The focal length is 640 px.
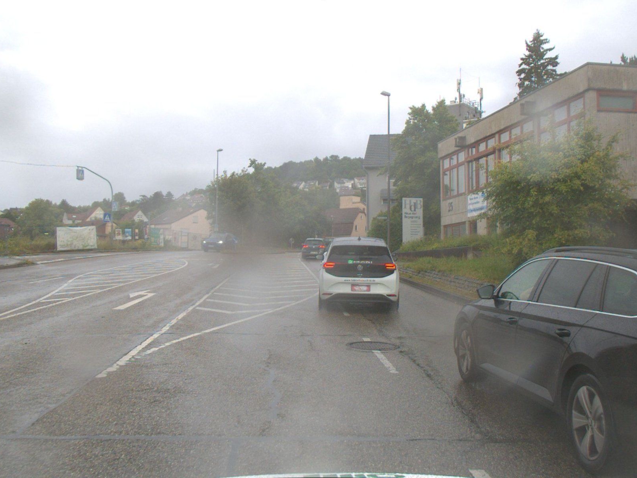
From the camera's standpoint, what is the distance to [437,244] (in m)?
34.4

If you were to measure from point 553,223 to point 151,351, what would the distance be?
33.0 ft

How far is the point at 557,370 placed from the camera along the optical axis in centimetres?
496

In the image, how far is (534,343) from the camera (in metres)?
5.36

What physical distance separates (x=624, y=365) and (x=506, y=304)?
2.09m

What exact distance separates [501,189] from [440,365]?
8102 mm

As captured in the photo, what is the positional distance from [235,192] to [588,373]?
217 feet

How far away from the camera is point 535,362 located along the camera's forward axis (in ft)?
17.3

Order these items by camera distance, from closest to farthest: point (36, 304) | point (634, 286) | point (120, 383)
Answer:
point (634, 286) < point (120, 383) < point (36, 304)

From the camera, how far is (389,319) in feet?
43.2

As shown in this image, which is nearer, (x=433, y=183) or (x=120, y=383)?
(x=120, y=383)

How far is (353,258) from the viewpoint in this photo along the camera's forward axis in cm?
1330

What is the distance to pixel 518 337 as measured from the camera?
563 cm

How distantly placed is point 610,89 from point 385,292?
16478 mm

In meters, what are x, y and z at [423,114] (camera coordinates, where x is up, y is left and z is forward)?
(7.98, -7.08, 43.23)

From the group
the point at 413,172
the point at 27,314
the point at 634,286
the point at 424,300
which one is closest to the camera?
the point at 634,286

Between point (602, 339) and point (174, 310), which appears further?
point (174, 310)

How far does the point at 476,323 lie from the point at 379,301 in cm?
623

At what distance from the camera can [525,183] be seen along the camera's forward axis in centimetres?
1501

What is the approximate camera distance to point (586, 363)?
176 inches

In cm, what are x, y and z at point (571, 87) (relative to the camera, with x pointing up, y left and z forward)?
(574, -1010, 2560)

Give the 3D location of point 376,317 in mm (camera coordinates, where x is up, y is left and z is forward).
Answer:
(-1523, -1177, 13163)

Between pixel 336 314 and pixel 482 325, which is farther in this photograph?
pixel 336 314
